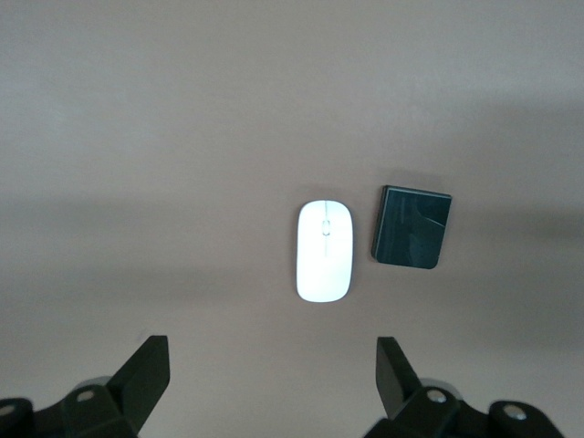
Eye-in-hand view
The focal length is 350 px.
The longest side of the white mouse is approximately 10.9 cm.
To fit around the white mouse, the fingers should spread 5.7 cm.
